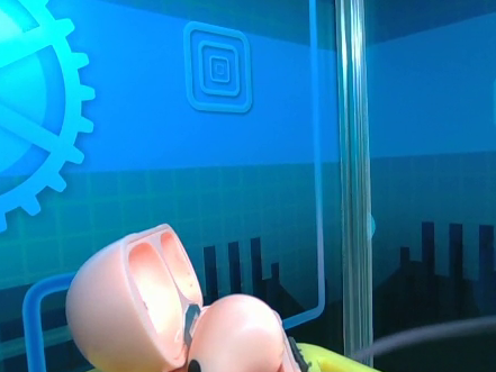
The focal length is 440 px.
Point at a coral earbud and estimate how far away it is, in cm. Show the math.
Location: (236, 348)
Edges: (190, 345), (283, 345)
Apparent span = 283 − 190 = 93 px
Real span ≈ 1.5 cm
Distance from the camera = focal length × real span ÷ apparent span = 440 × 1.5 ÷ 93 = 7.1 cm
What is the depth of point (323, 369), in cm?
8.2
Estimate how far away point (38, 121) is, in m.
0.449
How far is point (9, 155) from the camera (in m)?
0.432
